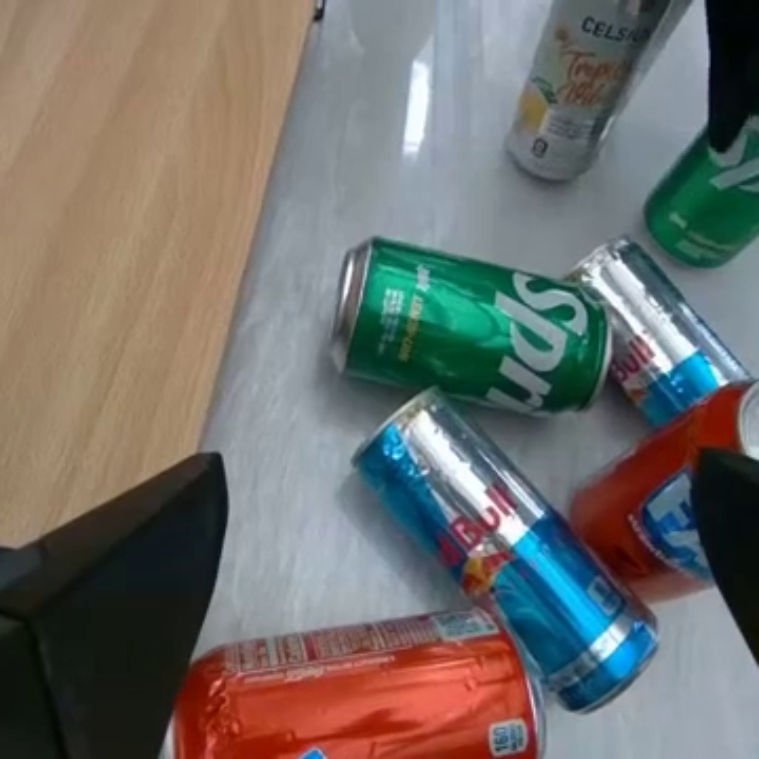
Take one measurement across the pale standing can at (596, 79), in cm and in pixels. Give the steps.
Physical size ≈ 5.5 cm
Edges: (539, 45), (627, 98)
Size in the image = √((627 − 539)² + (98 − 45)²) = 103 px
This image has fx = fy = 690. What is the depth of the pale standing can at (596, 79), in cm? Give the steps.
Distance from the camera = focal length × physical size / size in the image = 690 × 5.5 / 103 = 36.8 cm
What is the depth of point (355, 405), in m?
0.33
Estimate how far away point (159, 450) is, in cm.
25.6
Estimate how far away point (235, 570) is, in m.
0.29
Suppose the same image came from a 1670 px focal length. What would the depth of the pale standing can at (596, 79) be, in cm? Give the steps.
Distance from the camera = focal length × physical size / size in the image = 1670 × 5.5 / 103 = 89.2 cm
